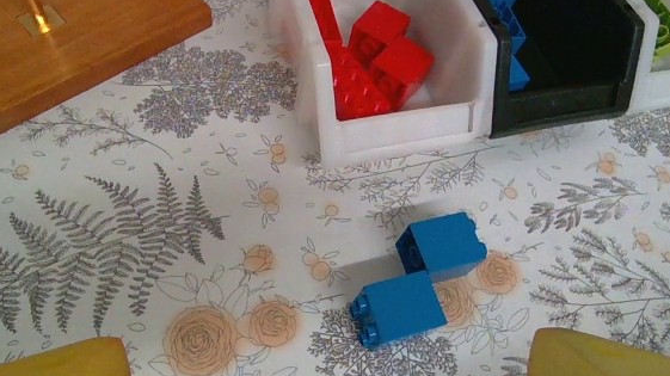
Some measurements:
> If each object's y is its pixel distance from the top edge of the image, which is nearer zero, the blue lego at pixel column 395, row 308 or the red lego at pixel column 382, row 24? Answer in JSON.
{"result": "the red lego"}
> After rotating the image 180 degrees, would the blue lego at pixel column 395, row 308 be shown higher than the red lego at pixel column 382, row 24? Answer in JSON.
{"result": "yes"}
